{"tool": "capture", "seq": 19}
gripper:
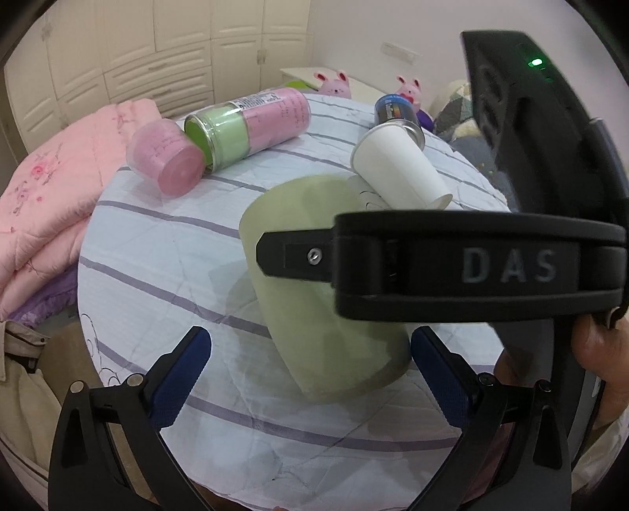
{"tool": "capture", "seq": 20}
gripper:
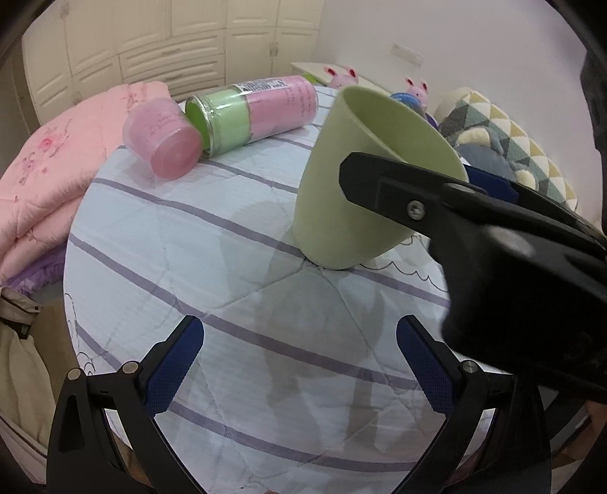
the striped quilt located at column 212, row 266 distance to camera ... 15 centimeters
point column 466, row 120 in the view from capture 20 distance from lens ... 65 centimeters
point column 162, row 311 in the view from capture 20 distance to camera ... 13 centimeters
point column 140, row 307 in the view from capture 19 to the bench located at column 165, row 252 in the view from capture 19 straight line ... 5 centimeters
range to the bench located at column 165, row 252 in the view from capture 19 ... 17 centimeters
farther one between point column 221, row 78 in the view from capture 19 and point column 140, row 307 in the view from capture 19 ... point column 221, row 78 in the view from capture 19
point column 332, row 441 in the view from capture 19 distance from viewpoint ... 11 centimeters
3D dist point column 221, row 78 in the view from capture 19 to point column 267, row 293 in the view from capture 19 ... 199 centimeters
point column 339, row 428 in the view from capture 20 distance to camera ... 10 centimeters
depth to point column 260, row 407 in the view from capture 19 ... 12 centimeters
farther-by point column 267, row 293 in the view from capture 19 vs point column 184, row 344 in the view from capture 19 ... 2 centimeters
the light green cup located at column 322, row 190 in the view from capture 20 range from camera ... 11 centimeters
